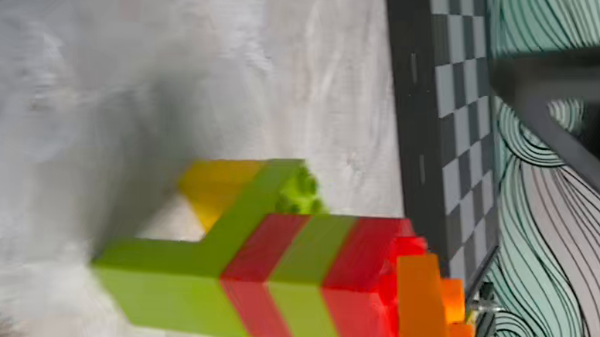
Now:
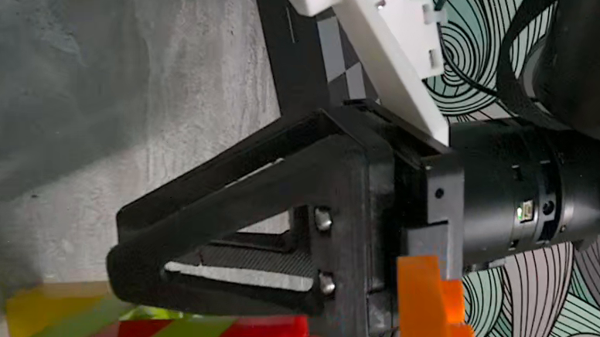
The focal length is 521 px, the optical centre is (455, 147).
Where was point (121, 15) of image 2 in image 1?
[299, 48]
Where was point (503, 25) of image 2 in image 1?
out of view
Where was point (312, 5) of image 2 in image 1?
moved
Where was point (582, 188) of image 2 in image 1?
moved
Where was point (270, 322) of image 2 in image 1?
moved
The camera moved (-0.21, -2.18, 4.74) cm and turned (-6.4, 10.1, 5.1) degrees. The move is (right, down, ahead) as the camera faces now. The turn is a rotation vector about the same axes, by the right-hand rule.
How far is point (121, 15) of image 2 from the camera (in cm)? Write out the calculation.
Match in image 1: (299, 48)
Lens distortion: small, but non-square pixels can throw off triangulation
Depth ≈ 23.0 cm
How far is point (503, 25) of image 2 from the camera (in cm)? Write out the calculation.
Match in image 1: out of view, so can't triangulate
Depth ≈ 62.3 cm
